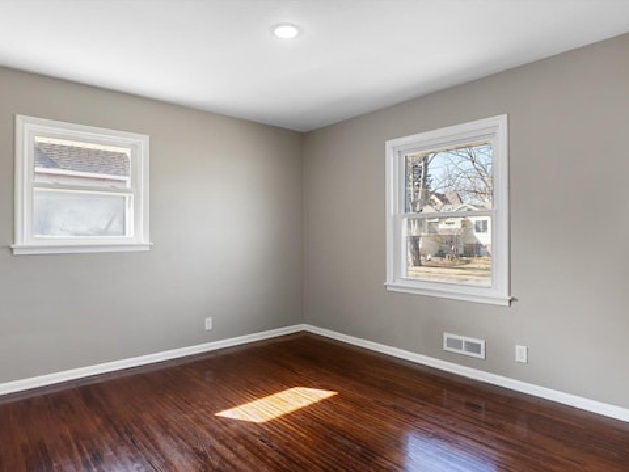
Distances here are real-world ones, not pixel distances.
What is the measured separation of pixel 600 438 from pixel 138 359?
3598mm

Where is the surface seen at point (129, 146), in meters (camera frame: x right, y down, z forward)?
(-1.76, -0.85, 3.77)

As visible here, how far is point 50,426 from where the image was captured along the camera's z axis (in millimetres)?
2546

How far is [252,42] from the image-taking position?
110 inches

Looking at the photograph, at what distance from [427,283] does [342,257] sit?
111 centimetres

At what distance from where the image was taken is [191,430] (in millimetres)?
2569

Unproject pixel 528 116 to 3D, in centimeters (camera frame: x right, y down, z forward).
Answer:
(165, -93, 327)

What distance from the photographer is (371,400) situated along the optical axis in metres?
3.10

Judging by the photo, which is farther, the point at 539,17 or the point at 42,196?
the point at 42,196

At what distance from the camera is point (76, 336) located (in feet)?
11.2

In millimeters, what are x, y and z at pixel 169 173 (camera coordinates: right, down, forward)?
(-1451, -622, 4007)

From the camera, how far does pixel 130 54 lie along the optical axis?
290cm

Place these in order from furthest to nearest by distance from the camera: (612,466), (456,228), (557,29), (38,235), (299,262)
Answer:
1. (299,262)
2. (456,228)
3. (38,235)
4. (557,29)
5. (612,466)

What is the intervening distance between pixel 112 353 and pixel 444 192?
342 centimetres

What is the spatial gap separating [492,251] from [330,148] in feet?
7.27

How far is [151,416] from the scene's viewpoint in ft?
9.01

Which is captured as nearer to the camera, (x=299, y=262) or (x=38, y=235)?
(x=38, y=235)

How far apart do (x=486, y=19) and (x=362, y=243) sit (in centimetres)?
247

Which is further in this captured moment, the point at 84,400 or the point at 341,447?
the point at 84,400

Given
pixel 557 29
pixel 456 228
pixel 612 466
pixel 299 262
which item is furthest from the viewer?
pixel 299 262

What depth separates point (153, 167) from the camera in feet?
12.8

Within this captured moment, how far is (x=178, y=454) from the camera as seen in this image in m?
2.30

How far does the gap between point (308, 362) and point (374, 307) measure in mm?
942
